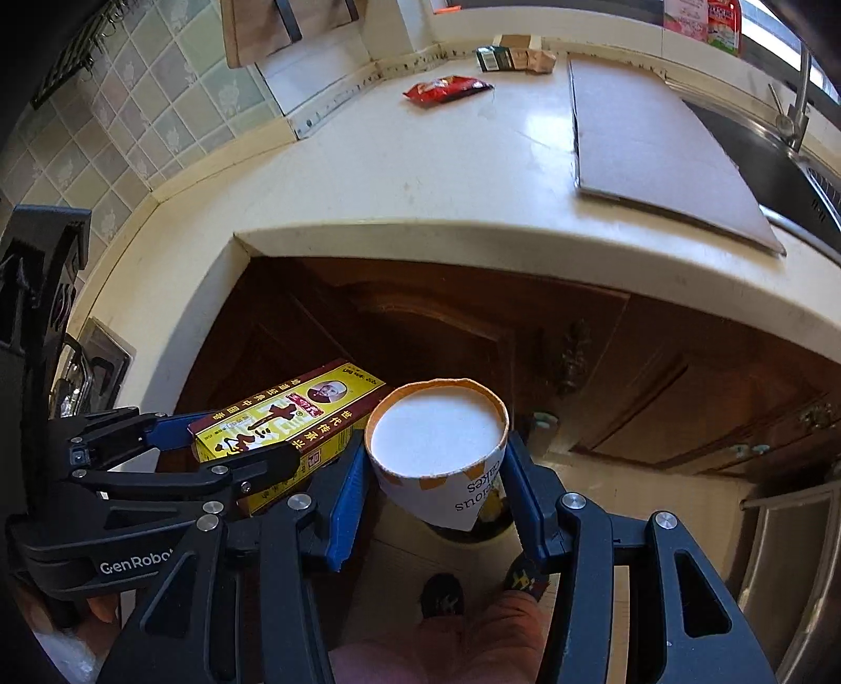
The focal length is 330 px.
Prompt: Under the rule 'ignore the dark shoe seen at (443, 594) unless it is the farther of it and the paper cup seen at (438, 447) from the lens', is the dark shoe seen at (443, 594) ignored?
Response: No.

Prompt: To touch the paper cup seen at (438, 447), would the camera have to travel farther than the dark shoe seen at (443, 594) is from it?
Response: No.

